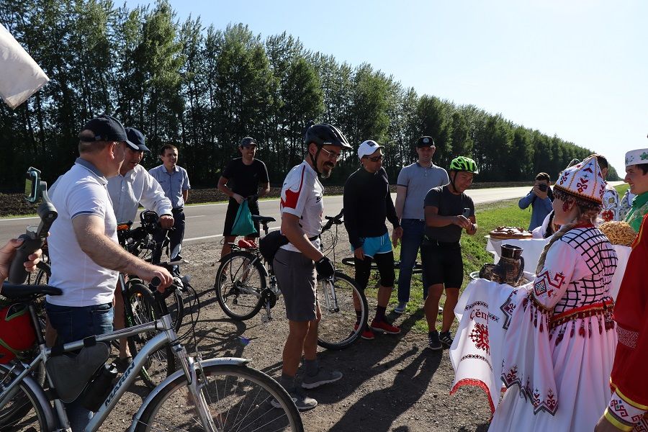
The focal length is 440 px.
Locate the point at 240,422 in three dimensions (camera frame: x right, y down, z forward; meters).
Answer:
(-0.58, 1.45, 3.08)

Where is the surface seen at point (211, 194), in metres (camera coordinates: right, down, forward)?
(-5.75, -1.08, 22.34)

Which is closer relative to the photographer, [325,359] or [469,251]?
[325,359]

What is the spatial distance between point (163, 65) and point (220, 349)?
35667 millimetres

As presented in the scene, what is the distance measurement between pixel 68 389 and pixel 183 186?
4.85 m

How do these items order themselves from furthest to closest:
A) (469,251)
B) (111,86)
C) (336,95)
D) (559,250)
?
(336,95)
(111,86)
(469,251)
(559,250)

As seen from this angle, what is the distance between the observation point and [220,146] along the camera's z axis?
137ft

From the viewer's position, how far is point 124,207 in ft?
14.7

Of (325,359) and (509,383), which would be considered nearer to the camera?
(509,383)

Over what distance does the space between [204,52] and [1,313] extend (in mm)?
44396

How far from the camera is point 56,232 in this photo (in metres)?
2.49

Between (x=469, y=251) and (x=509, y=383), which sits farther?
(x=469, y=251)

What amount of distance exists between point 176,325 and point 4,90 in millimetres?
2415

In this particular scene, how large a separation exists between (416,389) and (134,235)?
3172 millimetres

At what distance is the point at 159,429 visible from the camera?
8.17ft

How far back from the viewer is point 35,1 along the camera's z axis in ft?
98.8

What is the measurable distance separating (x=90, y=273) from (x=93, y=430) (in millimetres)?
895

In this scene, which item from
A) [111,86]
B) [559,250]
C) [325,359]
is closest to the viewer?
[559,250]

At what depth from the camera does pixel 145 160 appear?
33.2 m

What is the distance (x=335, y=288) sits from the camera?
17.0ft

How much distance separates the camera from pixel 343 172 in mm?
47094

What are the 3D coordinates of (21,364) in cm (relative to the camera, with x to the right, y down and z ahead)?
(-177, 87, 257)

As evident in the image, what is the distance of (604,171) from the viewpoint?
16.6 feet
